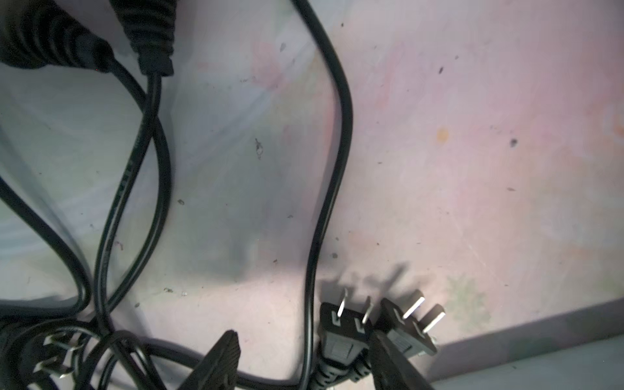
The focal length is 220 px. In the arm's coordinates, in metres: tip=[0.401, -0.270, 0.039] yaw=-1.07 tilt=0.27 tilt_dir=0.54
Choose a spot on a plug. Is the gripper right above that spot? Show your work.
Plug: at (406, 331)
Spot straight below the gripper: (305, 303)
Gap right in the image ~ 0.050 m
Gap up in the image ~ -0.009 m
Image right, in the arm's axes = (cos(yaw), sin(yaw)) = (cos(-1.07), sin(-1.07)) = (0.480, -0.877)
Image up, in the arm's axes = (-sin(yaw), cos(yaw)) = (0.877, 0.480)
Move = gap right * image right + gap up * image up = 0.050 * (0.480, -0.877) + (-0.009) * (0.877, 0.480) = (0.016, -0.048) m
Target = tip + move = (0.401, -0.270) + (0.016, -0.048) = (0.417, -0.318) m
Distance to move = sqrt(0.016**2 + (-0.048)**2) = 0.051 m
Lined up (within 0.02 m)? 0.051 >= 0.02, so no
